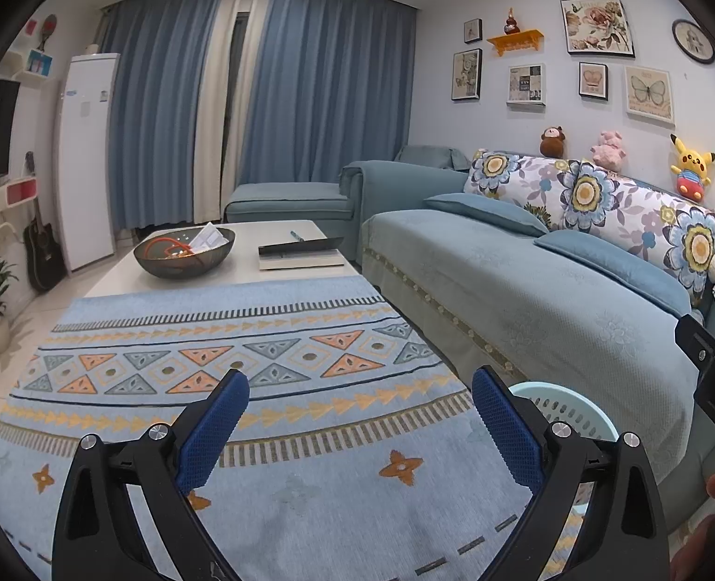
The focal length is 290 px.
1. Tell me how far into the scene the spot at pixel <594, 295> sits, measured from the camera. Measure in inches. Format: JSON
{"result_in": 22.0}
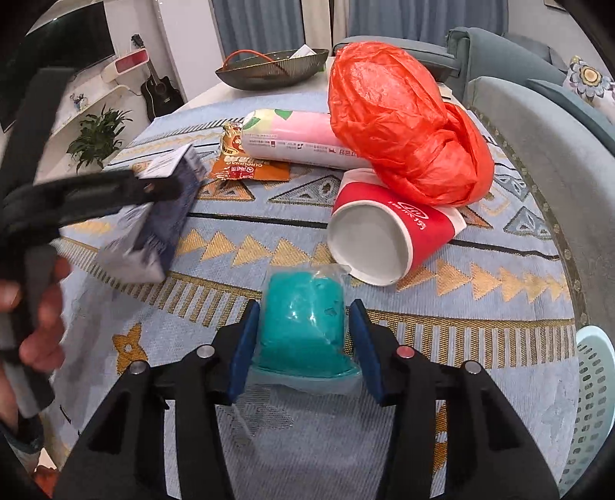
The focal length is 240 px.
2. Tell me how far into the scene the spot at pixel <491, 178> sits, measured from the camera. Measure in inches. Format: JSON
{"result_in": 4.8}
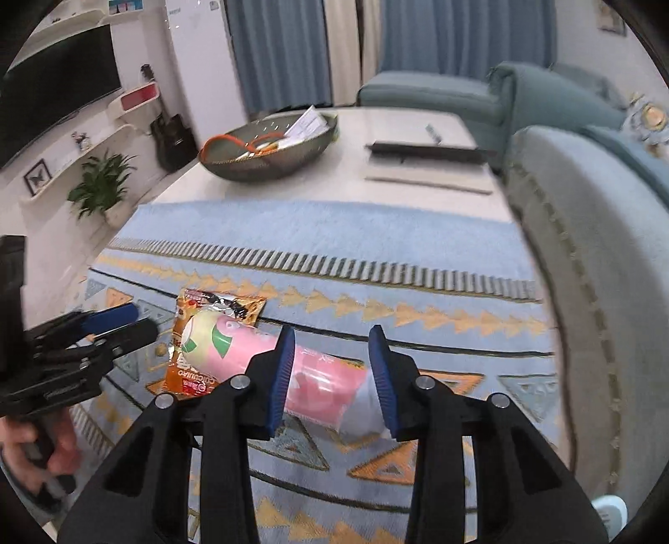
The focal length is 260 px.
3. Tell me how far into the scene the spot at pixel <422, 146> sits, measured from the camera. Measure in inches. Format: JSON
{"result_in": 14.0}
